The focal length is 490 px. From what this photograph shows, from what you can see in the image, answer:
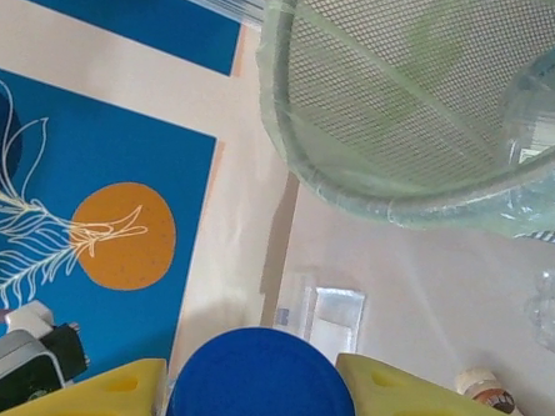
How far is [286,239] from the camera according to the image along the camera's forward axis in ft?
2.62

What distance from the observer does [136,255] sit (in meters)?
0.73

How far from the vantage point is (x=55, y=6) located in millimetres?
686

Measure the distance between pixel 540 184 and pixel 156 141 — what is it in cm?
68.5

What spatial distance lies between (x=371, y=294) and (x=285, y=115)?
0.37 metres

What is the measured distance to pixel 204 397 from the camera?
0.247 ft

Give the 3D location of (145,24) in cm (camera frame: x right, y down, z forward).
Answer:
(-20.6, -28.6, 75.1)

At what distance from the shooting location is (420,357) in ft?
1.64

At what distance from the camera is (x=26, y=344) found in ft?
0.64

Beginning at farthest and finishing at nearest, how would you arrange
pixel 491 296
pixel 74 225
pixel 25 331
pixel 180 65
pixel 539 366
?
pixel 180 65
pixel 74 225
pixel 491 296
pixel 539 366
pixel 25 331

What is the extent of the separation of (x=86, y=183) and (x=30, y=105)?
131mm

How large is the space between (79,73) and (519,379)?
0.66 m

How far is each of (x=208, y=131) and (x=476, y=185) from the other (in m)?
0.69

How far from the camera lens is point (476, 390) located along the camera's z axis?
400 mm

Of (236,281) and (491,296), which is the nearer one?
(491,296)

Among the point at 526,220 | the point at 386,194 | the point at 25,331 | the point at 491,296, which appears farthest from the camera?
the point at 491,296

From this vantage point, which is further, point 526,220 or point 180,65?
point 180,65

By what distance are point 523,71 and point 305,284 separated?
1.380 feet

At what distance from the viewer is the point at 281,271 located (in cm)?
78.8

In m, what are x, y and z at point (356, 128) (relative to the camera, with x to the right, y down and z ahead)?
(0.044, -0.044, 0.276)

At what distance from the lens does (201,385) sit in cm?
7.6

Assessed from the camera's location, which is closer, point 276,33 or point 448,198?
point 448,198

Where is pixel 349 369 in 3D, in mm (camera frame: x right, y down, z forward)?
(12, 28, 86)
